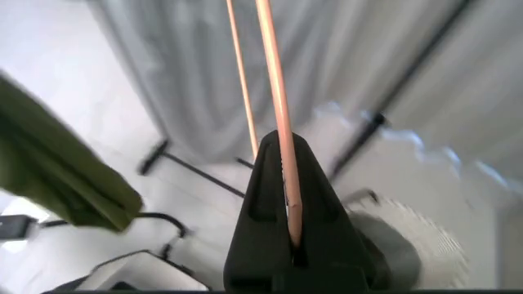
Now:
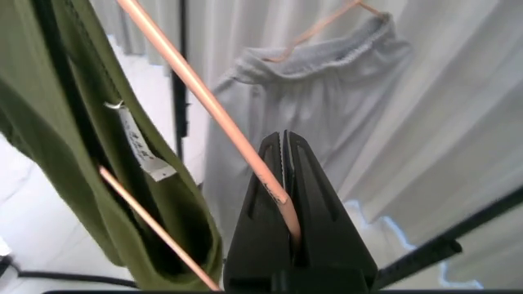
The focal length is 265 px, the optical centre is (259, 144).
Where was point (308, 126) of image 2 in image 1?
[228, 34]
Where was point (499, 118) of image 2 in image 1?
out of view
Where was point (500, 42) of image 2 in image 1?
out of view
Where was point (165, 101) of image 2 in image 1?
hidden
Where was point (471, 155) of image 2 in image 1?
[428, 31]
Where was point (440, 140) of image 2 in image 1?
[396, 21]
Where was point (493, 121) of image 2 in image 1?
out of view
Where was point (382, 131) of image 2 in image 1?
[340, 25]
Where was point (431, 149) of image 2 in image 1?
[388, 33]
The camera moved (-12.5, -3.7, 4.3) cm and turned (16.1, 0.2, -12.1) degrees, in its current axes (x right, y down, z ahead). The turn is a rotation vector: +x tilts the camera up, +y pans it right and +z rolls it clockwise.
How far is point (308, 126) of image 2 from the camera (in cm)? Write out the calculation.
Same point in image 1: (228, 34)
Lens distortion: small
With the camera's turn undone = (228, 34) rotated by (-16.1, -0.2, 12.1) degrees = (244, 110)
Shift in x = 244 - 308 = -64 px
Pixels from centre = 244 - 259 = -15 px
Depth = (focal length * move right - pixels from centre * move ahead) / shift = (265 * (-12.5) - (-15) * 4.3) / (-64) = (-3312.5 - (-64.5)) / (-64) = -3248 / (-64) = 50.8 cm
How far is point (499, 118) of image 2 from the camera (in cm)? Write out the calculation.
Same point in image 1: out of view, so can't triangulate
Depth by eye ≈ 80.9 cm
